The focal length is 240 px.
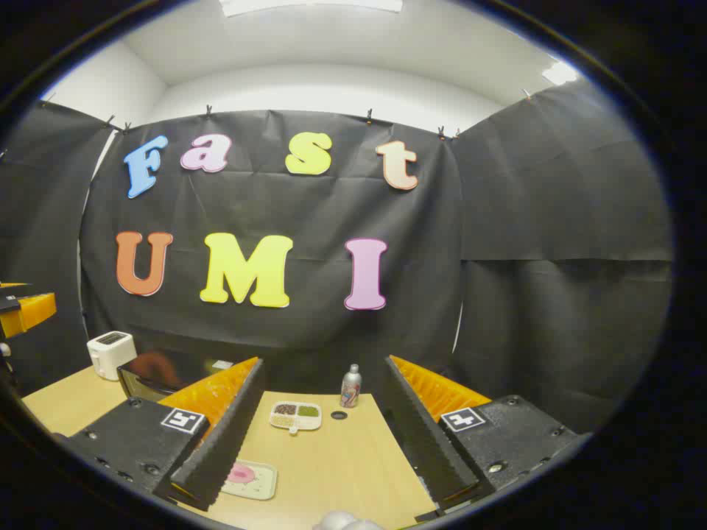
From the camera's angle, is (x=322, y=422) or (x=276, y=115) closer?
(x=322, y=422)

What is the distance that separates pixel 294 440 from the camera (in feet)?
1.49

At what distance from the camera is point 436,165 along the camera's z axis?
1.02 meters

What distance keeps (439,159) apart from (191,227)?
1204 millimetres

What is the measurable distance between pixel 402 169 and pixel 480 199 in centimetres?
38.8

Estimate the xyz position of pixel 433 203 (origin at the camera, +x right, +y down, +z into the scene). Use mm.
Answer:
(363, -307, 975)

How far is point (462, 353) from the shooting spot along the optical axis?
81.0cm

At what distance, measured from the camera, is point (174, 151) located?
0.71m

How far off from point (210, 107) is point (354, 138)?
0.80m

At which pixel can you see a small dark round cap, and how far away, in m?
(339, 415), 0.605 m

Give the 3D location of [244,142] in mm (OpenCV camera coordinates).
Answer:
(-481, -657, 863)

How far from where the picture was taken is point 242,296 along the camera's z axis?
2.534 ft

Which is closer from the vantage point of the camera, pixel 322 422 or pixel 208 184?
pixel 322 422

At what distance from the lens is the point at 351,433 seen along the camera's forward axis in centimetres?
51.5

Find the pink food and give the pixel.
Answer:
(248, 478)

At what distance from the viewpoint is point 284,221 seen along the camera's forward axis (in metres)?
0.86

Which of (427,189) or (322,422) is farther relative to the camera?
(427,189)

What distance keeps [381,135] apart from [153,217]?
3.795ft

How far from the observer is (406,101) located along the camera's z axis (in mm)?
1126
